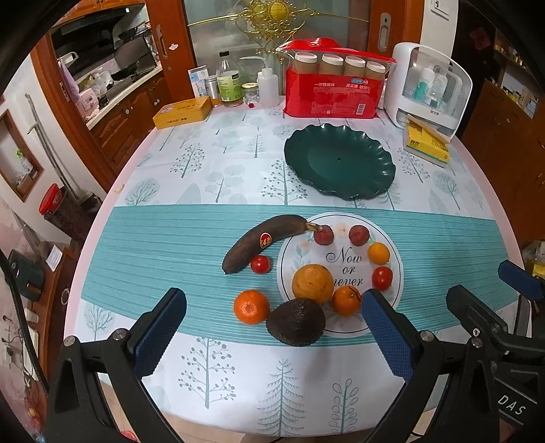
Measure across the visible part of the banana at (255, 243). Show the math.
Actual size ≈ 13.5 cm
Opposite edges: (223, 260), (304, 218)
Apparent size = √((304 - 223)² + (260 - 218)²) = 91 px
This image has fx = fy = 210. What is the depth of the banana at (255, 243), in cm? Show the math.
Distance = focal length × actual size / apparent size = 210 × 13.5 / 91 = 31.2 cm
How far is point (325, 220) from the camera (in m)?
0.343
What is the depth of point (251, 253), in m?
0.294
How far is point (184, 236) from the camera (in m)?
0.341
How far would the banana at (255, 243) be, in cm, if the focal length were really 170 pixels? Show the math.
Distance = focal length × actual size / apparent size = 170 × 13.5 / 91 = 25.2 cm
